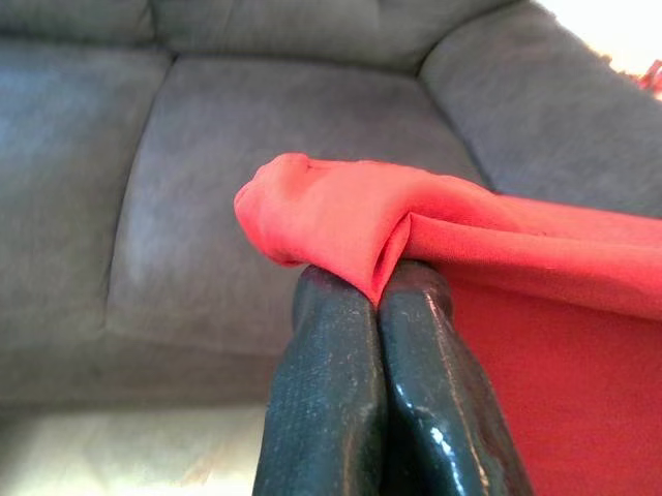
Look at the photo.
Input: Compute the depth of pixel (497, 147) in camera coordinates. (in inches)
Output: About 23.3in
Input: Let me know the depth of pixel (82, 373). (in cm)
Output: About 45.7cm
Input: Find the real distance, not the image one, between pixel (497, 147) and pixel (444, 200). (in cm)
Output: About 56.0cm
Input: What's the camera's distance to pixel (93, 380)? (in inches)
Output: About 18.5in
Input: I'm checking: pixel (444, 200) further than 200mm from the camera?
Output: No
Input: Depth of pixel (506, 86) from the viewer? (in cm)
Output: About 63.1cm
